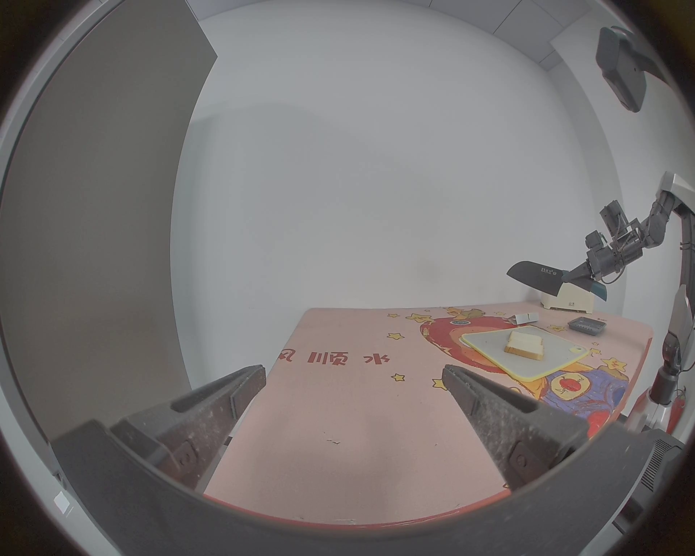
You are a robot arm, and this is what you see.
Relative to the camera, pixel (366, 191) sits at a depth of 0.609 m.
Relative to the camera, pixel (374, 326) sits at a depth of 0.470 m.
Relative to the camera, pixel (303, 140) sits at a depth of 0.575 m.
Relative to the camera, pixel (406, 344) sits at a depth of 0.359 m.
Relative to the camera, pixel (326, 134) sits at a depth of 0.579 m.
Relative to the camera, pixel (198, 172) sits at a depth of 0.549 m.
